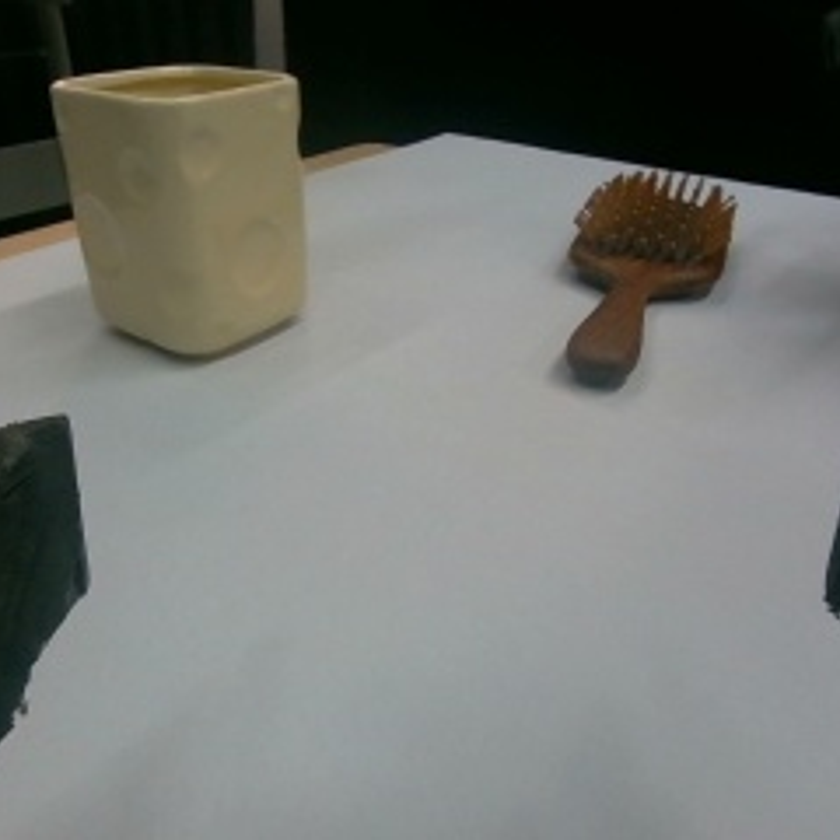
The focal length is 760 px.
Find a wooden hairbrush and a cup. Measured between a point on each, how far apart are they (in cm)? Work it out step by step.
Wooden hairbrush: pixel (649, 246), depth ≈ 41.5 cm
Cup: pixel (180, 131), depth ≈ 28.2 cm
Difference across the image ≈ 22.1 cm
Depth difference = 41.5 − 28.2 = 13.3 cm
Total distance = √(difference across the image² + depth difference²) = √(22.1² + 13.3²) = 25.8 cm
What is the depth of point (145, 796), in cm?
16.6
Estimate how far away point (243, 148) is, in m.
0.304
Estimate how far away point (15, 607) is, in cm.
7.3
